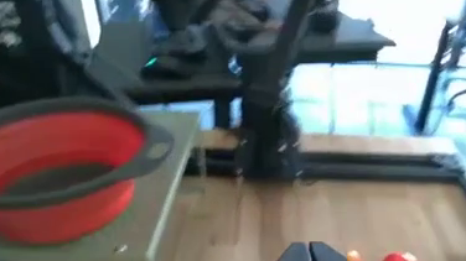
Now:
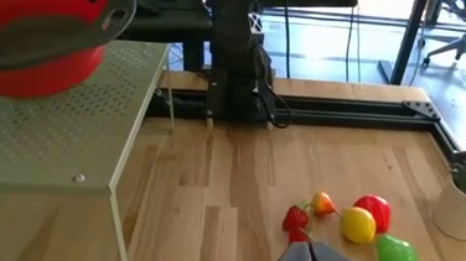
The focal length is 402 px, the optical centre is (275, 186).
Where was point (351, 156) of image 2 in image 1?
[378, 211]
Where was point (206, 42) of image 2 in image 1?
[235, 100]
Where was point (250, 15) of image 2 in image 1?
[281, 81]
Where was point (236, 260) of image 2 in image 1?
out of view
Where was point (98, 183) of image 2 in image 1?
[137, 252]
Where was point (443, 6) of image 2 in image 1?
[464, 50]
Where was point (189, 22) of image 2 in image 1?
[219, 83]
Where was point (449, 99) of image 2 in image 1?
out of view
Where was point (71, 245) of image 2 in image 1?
out of view
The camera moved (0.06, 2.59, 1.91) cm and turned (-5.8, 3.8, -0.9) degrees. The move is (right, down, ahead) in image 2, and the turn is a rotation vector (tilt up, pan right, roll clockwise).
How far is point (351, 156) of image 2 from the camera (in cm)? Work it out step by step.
In image 1: (378, 211)
Lens distortion: small
Corrected for the turn = (378, 211) rotated by (5.8, -3.8, 0.9) degrees = (350, 172)
Disparity in y = 172 - 156 = 16 px
Pixels from centre = 172 - 186 = -14 px
Depth = (focal length * move down - pixels from centre * move ahead) / disparity = (402 * 2.59 - (-14) * 1.91) / 16 = (1041.18 - (-26.74)) / 16 = 1067.92 / 16 = 66.7 cm
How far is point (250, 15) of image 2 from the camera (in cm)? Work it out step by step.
In image 1: (281, 81)
Lens distortion: small
Corrected for the turn = (281, 81) rotated by (5.8, -3.8, 0.9) degrees = (256, 36)
Disparity in y = 36 - 15 = 21 px
Pixels from centre = 36 - 186 = -150 px
Depth = (focal length * move down - pixels from centre * move ahead) / disparity = (402 * 2.59 - (-150) * 1.91) / 21 = (1041.18 - (-286.5)) / 21 = 1327.68 / 21 = 63.2 cm
